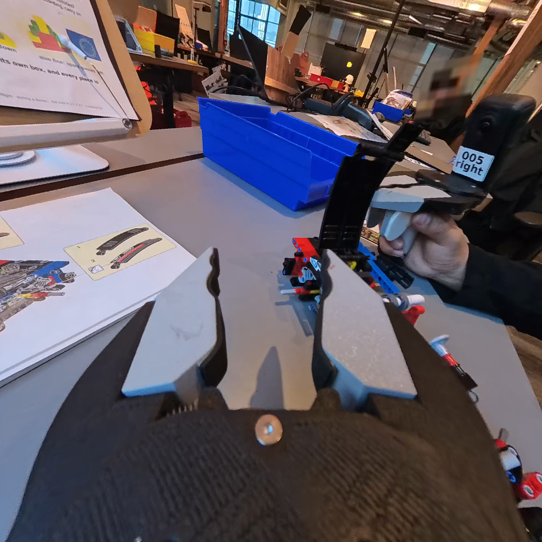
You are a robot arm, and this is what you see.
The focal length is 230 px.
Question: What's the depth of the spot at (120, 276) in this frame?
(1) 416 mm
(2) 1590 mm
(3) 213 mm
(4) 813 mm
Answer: 3

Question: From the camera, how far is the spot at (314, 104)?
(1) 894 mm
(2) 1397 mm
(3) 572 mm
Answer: 1

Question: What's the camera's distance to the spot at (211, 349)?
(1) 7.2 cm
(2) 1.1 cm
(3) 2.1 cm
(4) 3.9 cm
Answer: 1

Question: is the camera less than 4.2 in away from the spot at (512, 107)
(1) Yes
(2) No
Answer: 2

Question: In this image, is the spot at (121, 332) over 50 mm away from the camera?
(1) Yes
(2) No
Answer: 1

